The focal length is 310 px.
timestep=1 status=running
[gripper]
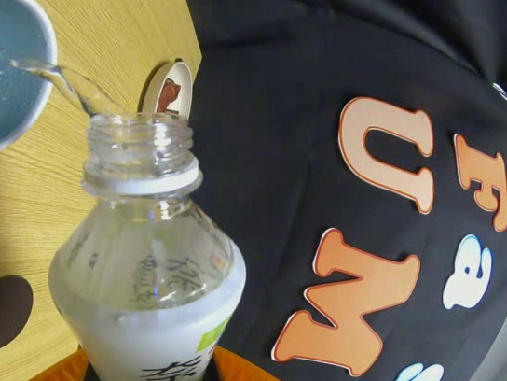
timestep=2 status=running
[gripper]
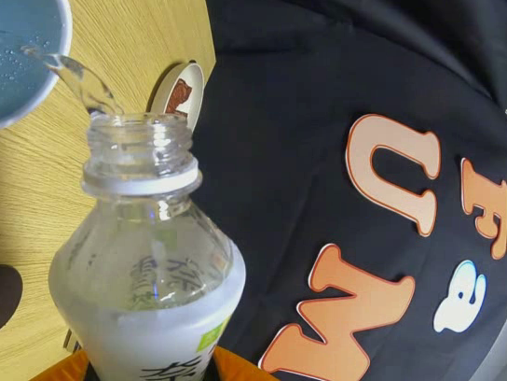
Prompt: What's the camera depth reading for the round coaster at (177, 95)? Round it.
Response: about 50 cm

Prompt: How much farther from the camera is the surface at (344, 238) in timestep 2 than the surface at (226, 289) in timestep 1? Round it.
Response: 57 cm

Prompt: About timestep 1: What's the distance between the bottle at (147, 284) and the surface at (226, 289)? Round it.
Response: about 2 cm

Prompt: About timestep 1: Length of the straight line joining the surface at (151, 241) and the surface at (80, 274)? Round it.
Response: about 2 cm

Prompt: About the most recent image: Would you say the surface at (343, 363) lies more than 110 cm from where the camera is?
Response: no

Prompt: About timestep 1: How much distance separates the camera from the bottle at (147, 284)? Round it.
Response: about 7 cm

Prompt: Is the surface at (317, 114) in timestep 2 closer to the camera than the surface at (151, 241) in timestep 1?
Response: no

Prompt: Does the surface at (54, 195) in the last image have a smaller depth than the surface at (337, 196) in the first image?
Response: yes

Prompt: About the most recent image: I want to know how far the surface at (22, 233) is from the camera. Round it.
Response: about 25 cm

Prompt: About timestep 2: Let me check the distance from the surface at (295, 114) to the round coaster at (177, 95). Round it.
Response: about 33 cm

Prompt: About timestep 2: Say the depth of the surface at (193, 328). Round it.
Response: about 7 cm

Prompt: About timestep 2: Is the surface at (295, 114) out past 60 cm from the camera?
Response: yes

